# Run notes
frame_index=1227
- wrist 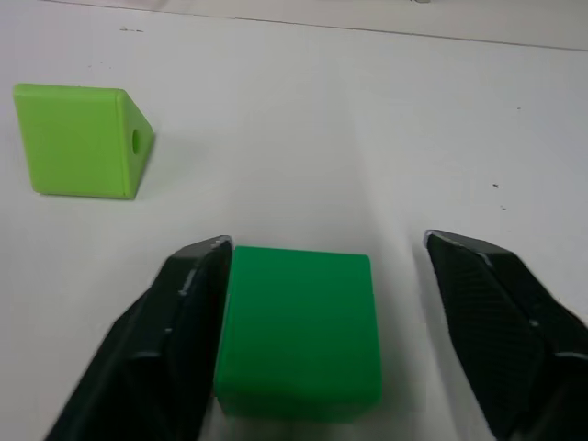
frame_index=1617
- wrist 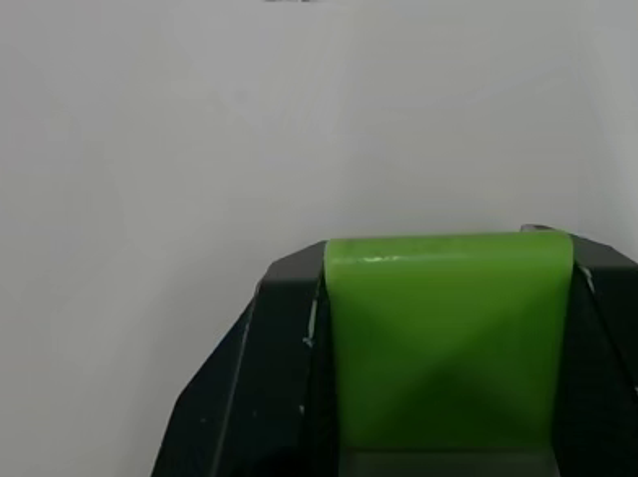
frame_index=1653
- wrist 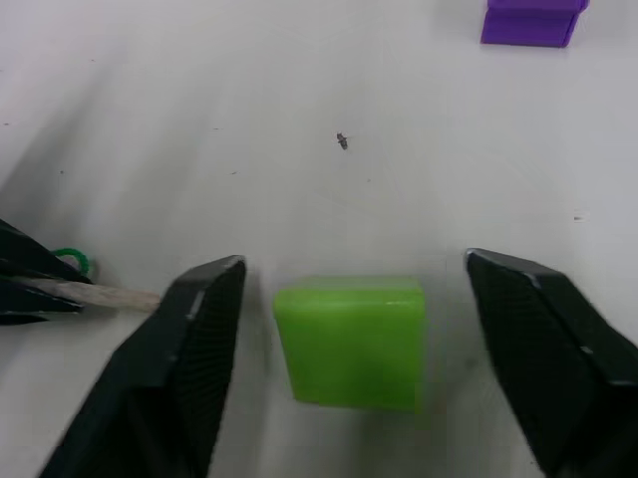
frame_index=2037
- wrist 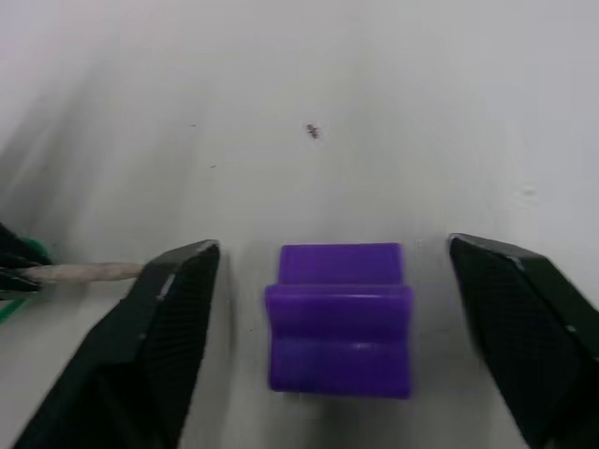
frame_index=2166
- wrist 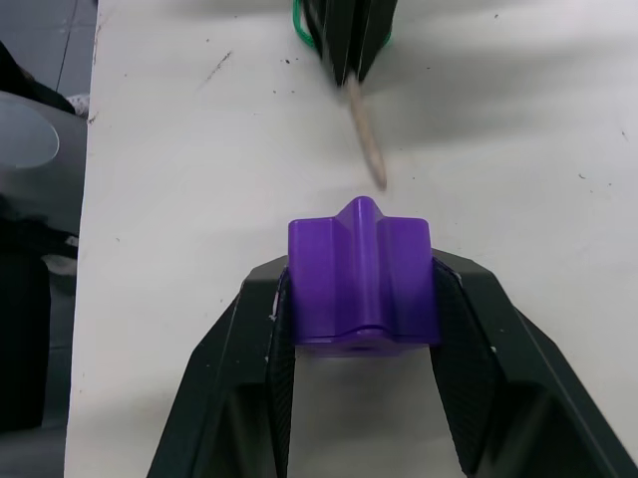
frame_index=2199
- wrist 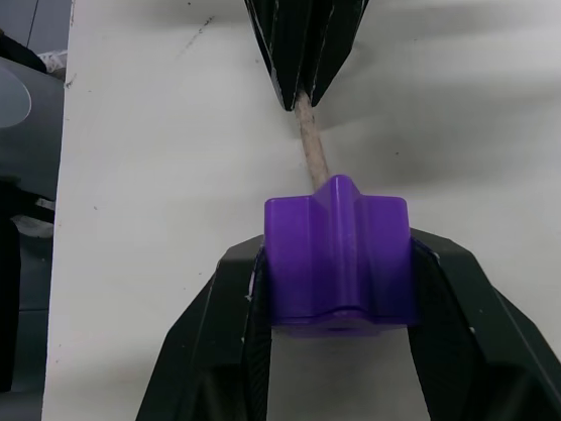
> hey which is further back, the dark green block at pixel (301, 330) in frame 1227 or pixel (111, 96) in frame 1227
It would be pixel (111, 96) in frame 1227.
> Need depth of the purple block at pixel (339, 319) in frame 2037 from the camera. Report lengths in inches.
Close to 3.1 inches.
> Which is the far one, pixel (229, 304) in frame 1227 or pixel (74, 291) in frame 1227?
That's pixel (74, 291) in frame 1227.
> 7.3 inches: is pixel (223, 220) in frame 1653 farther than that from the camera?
no
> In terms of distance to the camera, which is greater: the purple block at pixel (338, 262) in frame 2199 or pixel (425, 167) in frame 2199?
Pixel (425, 167) in frame 2199 is deeper.
